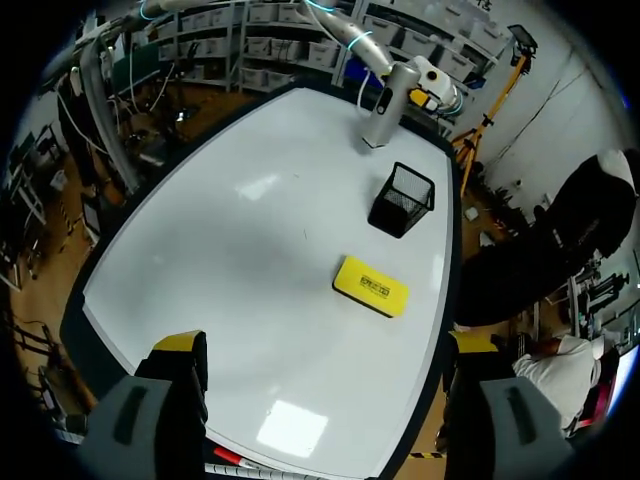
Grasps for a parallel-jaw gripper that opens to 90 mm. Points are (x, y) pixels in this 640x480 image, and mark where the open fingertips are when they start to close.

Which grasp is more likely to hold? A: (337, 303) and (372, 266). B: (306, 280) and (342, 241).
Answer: A

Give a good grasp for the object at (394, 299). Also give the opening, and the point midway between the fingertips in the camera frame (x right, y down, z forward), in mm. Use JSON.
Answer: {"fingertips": [[349, 312], [371, 263]], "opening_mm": 86, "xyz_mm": [54, 62, 302]}

